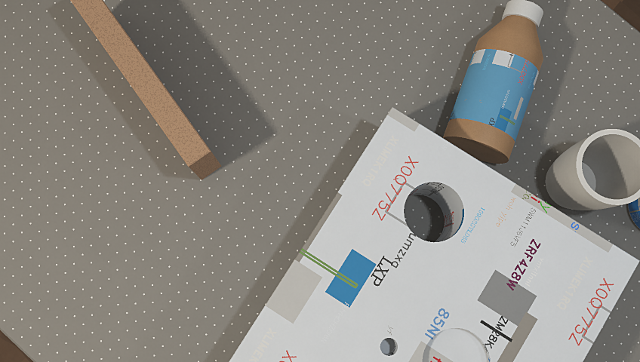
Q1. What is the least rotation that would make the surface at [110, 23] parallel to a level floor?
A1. 0 degrees

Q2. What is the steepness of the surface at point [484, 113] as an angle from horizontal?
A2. 14 degrees

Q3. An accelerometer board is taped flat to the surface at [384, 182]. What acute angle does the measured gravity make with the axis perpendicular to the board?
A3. 0 degrees

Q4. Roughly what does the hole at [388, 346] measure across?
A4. 1.2cm

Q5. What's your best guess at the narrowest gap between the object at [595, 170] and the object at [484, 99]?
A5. 3.5cm

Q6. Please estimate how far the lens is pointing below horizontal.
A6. 82 degrees

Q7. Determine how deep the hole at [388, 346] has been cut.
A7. 1.6cm

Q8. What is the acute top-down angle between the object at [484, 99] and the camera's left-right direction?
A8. 69 degrees

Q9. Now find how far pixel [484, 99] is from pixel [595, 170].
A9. 11.9cm

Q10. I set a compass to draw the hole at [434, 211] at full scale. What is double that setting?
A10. 4.3cm

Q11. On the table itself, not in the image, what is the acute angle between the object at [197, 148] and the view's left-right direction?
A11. 54 degrees

